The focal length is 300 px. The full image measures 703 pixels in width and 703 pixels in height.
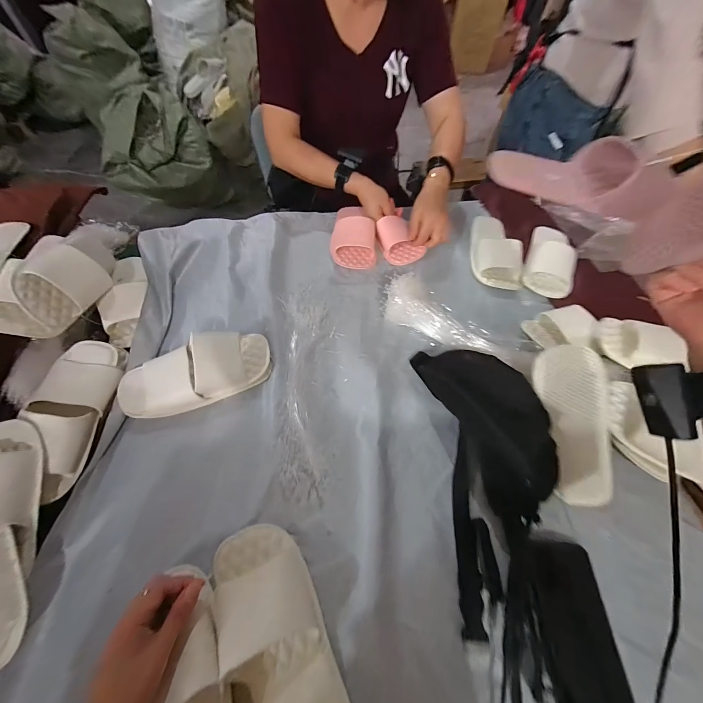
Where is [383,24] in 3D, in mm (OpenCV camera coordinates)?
(69, -697, 637)

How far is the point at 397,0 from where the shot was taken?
62.2 cm

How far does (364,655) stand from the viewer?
0.338 meters

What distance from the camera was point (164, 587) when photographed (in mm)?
315

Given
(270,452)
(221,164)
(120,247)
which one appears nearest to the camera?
(270,452)

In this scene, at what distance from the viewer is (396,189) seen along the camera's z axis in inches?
33.05

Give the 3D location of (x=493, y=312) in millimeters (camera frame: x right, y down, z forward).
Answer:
(288, -79, 606)

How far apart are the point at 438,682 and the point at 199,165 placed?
1924 mm

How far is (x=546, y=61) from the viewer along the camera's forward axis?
2.372 ft

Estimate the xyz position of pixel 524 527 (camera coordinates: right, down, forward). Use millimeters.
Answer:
(222, 226, 383)

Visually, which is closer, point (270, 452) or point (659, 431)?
point (659, 431)

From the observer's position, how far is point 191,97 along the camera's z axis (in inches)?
56.69

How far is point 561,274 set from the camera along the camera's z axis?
0.648m

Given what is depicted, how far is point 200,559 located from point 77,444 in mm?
237

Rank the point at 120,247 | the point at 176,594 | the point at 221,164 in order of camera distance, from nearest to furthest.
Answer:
the point at 176,594
the point at 120,247
the point at 221,164

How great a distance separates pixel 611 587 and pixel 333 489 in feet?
1.253

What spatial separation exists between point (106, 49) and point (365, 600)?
2.446 m

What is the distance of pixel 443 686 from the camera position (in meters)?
0.328

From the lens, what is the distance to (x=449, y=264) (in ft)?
2.215

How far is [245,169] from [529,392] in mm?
1837

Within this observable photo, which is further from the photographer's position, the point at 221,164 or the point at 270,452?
the point at 221,164

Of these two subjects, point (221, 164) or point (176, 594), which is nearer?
point (176, 594)

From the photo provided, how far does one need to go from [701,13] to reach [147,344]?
1.046m
